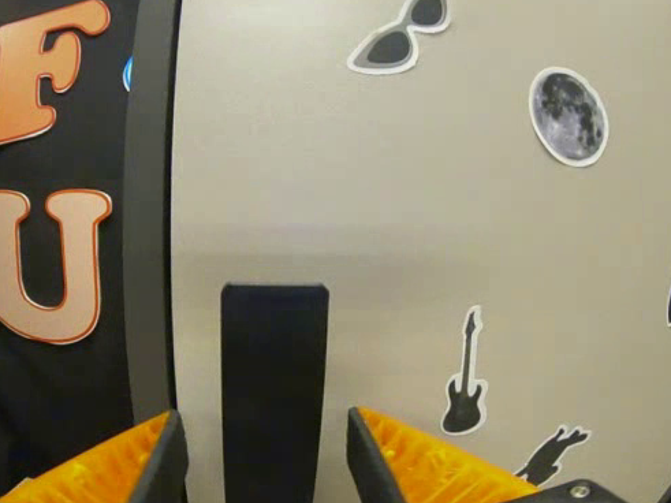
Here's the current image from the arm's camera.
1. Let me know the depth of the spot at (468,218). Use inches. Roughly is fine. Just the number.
7
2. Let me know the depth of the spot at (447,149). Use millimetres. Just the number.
162
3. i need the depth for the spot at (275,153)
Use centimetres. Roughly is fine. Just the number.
15
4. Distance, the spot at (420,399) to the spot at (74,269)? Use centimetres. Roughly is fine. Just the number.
66
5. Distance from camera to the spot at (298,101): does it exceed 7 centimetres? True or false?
true
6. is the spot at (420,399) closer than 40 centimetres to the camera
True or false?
true
